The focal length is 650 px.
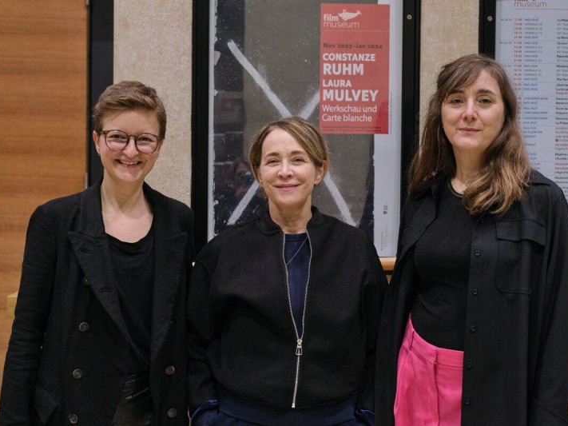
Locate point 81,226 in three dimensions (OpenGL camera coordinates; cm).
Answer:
(-62, -4, -200)

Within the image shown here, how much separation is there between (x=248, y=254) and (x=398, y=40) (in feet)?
5.65

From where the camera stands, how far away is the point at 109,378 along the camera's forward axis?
6.49 ft

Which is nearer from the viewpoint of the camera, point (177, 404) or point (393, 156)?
point (177, 404)

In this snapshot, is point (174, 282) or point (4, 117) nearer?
point (174, 282)

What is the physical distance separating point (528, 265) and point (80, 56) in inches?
102

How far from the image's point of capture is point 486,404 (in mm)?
1892

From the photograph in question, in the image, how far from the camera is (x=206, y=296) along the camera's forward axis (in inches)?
85.3

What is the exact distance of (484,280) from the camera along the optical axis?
189cm

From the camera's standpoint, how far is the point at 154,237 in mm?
2100

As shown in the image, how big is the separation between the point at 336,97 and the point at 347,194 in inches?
19.6

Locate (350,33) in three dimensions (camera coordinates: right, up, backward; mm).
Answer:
(338, 916, -3326)

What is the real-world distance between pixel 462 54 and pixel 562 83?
543 millimetres

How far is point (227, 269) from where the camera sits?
213 centimetres

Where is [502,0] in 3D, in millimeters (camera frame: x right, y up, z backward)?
(1116, 1088, -3338)

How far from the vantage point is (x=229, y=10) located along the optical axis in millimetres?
3301

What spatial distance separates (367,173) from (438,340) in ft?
4.93

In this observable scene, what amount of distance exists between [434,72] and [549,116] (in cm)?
65

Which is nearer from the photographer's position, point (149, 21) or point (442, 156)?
point (442, 156)

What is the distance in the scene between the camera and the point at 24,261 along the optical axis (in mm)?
2017

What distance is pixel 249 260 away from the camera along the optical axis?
6.98ft
